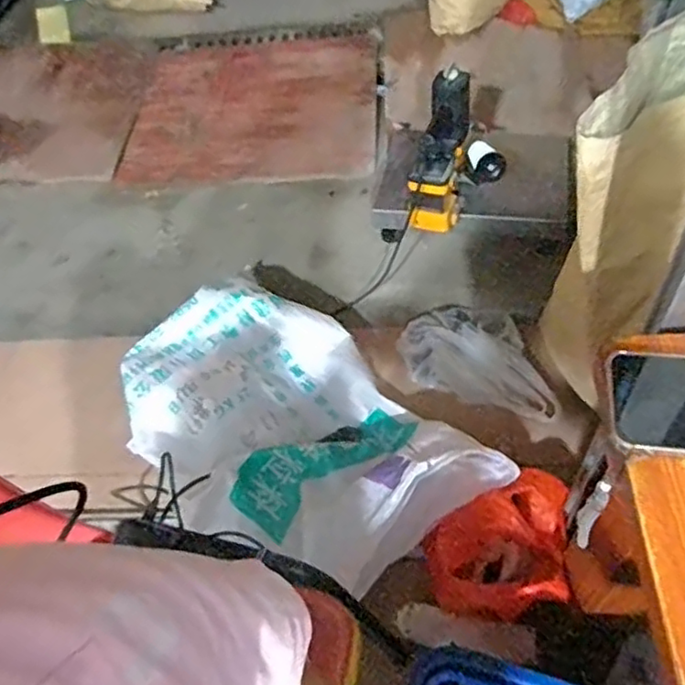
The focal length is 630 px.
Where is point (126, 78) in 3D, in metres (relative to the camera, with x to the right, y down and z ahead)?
(-0.660, -0.811, 1.950)

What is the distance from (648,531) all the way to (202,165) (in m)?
1.50

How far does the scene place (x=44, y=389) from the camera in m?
1.31

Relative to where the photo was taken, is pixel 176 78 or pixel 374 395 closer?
pixel 374 395

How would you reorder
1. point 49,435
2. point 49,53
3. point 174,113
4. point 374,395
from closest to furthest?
point 374,395 → point 49,435 → point 174,113 → point 49,53

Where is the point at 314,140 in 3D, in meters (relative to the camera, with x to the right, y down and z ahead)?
(-0.073, -0.531, 1.651)

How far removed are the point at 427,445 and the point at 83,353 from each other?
78.6 cm

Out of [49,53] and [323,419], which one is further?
[49,53]

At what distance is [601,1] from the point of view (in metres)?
1.70

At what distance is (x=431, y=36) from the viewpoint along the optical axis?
182.2 cm

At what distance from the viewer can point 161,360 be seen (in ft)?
3.61

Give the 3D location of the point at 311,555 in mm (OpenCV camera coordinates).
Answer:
(-42, 299, 898)

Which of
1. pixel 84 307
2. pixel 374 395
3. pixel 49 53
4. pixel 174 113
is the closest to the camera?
pixel 374 395

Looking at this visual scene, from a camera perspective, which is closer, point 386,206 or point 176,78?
point 386,206

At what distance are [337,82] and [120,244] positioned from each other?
738 millimetres

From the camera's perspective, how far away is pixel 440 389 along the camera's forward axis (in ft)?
3.78

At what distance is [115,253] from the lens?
150.5 centimetres

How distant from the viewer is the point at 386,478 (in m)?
0.94

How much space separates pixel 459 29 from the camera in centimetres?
178.4

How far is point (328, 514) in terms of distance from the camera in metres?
0.93

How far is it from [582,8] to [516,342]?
1.16 metres

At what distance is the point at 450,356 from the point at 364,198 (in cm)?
52.4

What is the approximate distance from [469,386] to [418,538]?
12.34 inches
